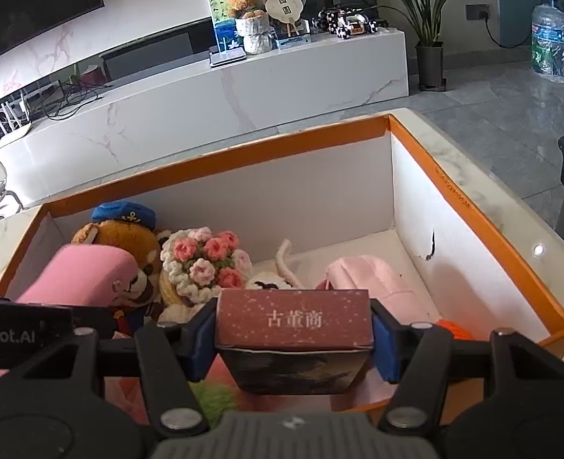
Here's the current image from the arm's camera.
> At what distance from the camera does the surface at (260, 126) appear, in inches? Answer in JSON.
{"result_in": 61.8}
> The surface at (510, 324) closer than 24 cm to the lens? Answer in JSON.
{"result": true}
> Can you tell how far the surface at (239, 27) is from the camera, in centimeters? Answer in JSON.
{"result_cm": 143.6}
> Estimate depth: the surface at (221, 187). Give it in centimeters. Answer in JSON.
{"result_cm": 29.1}
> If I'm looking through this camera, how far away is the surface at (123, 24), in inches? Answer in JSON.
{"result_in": 55.7}
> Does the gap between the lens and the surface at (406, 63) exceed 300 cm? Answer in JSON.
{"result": false}
